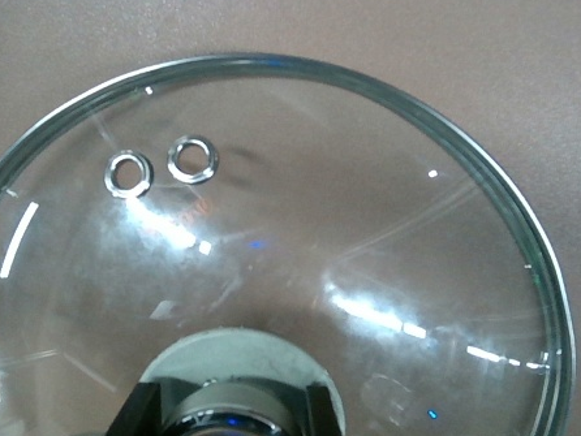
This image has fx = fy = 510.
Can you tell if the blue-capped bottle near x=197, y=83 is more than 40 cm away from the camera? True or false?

Not found.

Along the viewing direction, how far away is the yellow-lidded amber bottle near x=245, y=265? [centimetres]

Not in this picture.

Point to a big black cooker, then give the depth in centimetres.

Not in this picture.

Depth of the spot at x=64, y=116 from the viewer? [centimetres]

18.4 cm.

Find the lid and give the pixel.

x=362, y=219

